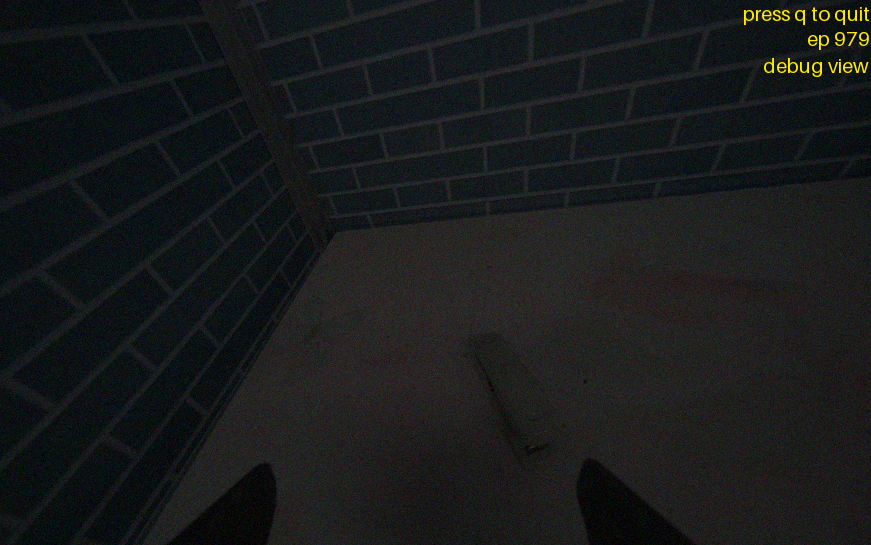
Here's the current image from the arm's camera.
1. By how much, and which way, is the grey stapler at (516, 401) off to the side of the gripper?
67 mm to the right
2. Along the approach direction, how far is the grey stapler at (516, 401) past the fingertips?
~99 mm
